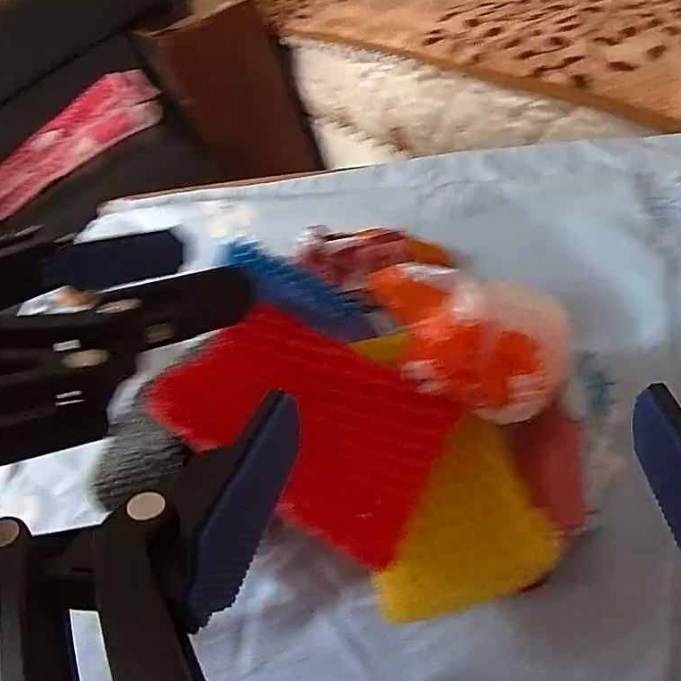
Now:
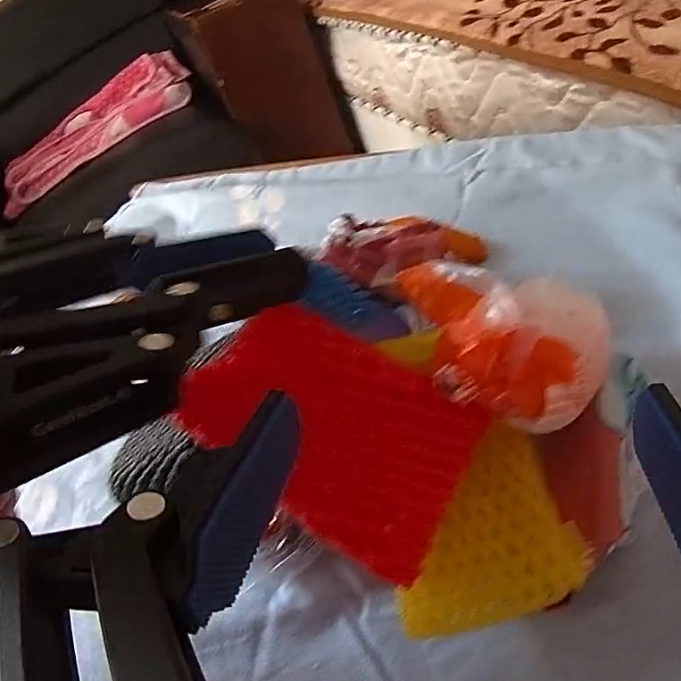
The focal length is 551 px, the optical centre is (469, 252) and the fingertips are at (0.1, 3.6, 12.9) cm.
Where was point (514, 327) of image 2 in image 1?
[480, 320]
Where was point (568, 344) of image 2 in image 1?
[532, 339]
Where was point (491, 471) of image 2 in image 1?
[462, 460]
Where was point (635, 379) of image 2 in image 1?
[595, 374]
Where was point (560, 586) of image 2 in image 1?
[534, 570]
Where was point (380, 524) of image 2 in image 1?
[358, 512]
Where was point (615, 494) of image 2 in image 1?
[578, 481]
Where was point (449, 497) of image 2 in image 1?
[422, 485]
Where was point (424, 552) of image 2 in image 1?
[401, 538]
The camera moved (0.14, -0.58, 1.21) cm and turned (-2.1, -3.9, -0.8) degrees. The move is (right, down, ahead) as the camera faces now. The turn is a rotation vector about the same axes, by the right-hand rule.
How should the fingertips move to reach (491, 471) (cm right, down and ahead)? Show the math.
Match in image 1: (462, 460)
Lens distortion: small
With the camera's turn undone = (462, 460) rotated by (2.1, 3.9, 0.8) degrees = (497, 438)
Disparity in y = 438 - 471 = -33 px
Pixels from centre = 438 - 252 = 186 px
Depth = (focal length × move down - pixels from centre × move ahead) / disparity = (551 × (-0.58) - 186 × 1.21) / (-33) = (-319.58 - 225.06) / (-33) = -544.64 / (-33) = 16.5 cm
Right of the camera ≈ 0.7 cm
Down from the camera ≈ 6.9 cm
From the fingertips = (right, down, depth) - fingertips = (0.7, 6.9, 16.5) - (0.1, 3.6, 12.9) = (0.6, 3.3, 3.6) cm
Would the fingertips close on that exact spot? no
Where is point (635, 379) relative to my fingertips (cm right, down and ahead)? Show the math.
Match in image 1: (595, 374)
Lens distortion: too large to triangulate
Estimated depth ≈ 19.2 cm
Right of the camera ≈ 6.1 cm
Down from the camera ≈ 4.7 cm
From the fingertips = (right, down, depth) - fingertips = (6.1, 4.7, 19.2) - (0.1, 3.6, 12.9) = (6.0, 1.1, 6.3) cm
Would the fingertips close on that exact spot? no
